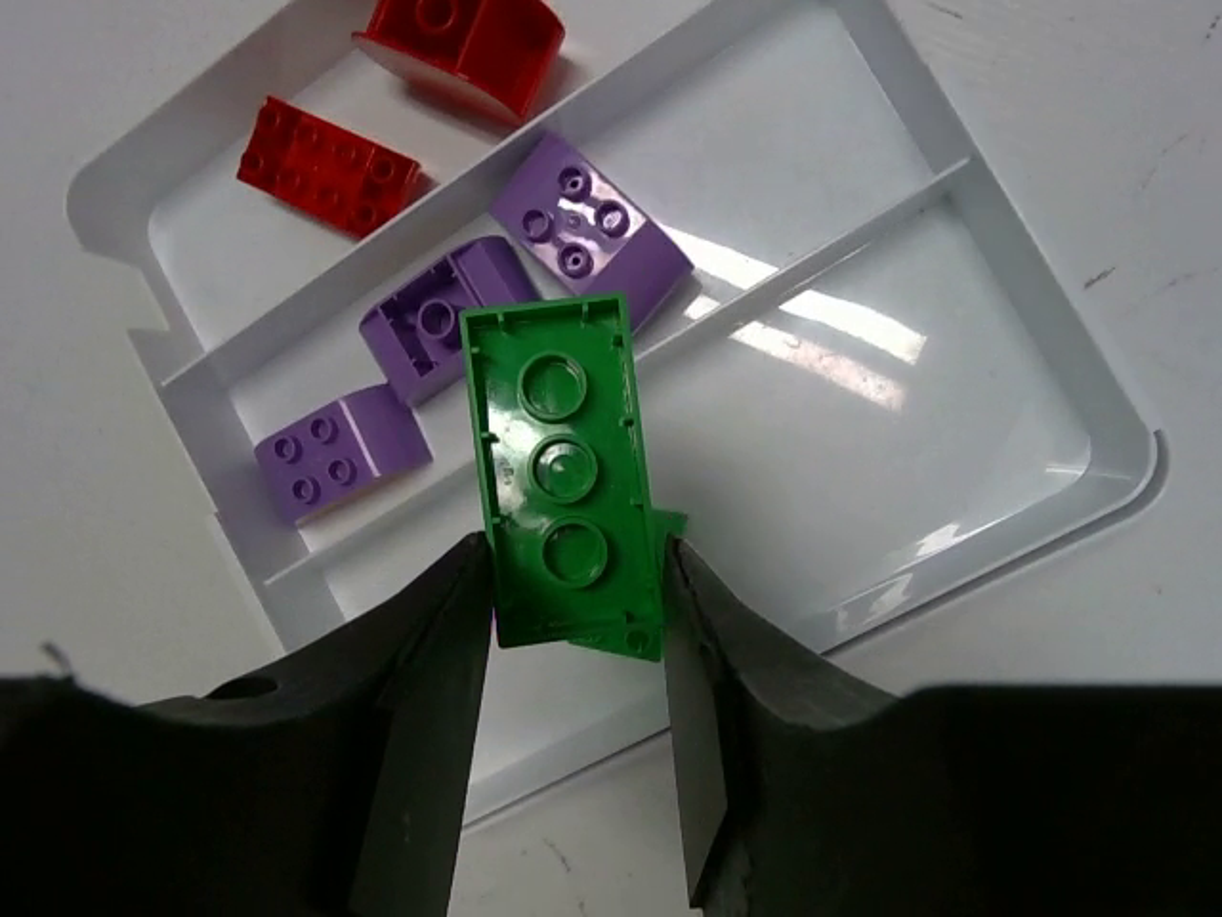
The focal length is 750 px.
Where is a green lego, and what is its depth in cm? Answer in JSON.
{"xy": [548, 363], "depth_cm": 14.2}
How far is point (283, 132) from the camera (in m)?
0.261
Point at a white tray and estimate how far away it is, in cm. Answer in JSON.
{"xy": [884, 415], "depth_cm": 24.5}
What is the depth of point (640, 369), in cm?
25.4
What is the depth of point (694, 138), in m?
0.251
